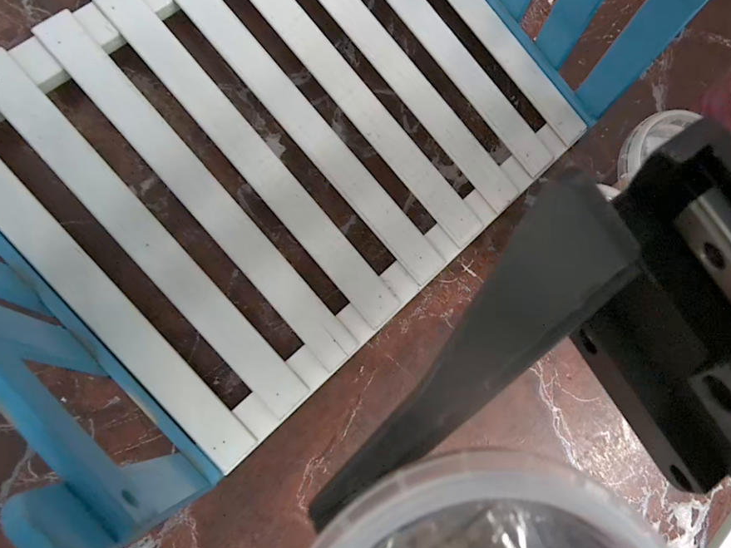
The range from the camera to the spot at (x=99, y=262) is 12.1 in.
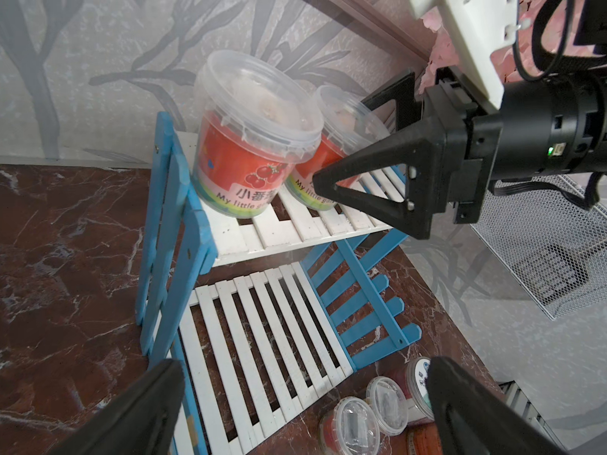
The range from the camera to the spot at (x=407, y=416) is 15.0 in.
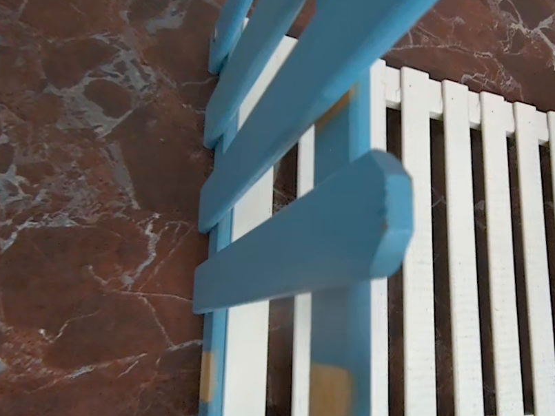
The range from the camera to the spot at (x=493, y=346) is 10.1 in.
